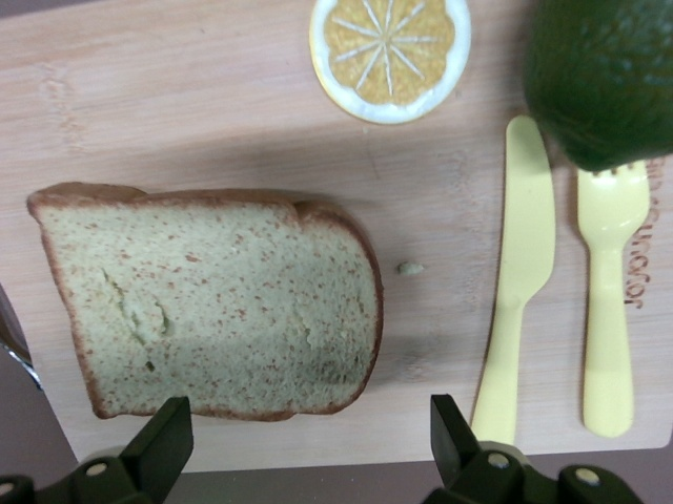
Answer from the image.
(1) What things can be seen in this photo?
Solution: There is a slice of bread, a lemon slice, a pale yellow knife and fork, and a dark green rounded object on a board, with black gripper fingers at the bottom.
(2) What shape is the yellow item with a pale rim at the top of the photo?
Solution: Round, like a disc
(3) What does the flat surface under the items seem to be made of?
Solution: It seems to be made of light-coloured wood.
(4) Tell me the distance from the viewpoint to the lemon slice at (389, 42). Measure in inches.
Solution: 5.8 inches.
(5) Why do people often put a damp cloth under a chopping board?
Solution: It helps stop the board from sliding around while they cut.
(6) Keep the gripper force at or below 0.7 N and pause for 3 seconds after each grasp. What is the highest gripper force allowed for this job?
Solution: The highest gripper force allowed is 0.7 N.
